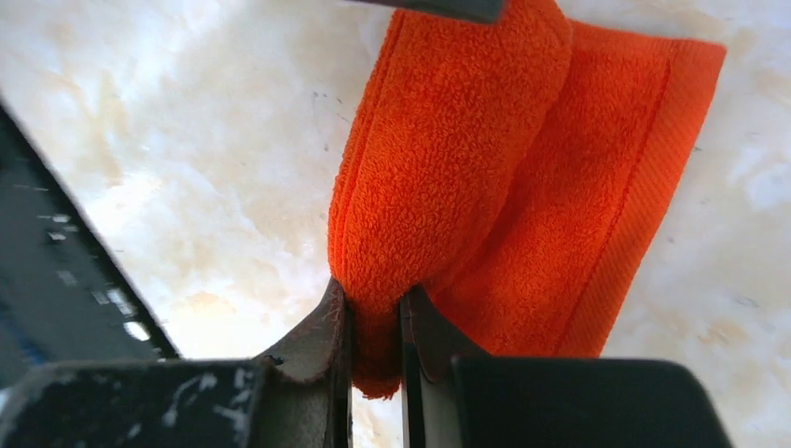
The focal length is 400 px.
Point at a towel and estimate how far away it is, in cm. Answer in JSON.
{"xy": [528, 121], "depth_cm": 11.3}
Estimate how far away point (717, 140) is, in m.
0.138
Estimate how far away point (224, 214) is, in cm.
17.6
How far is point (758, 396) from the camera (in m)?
0.151
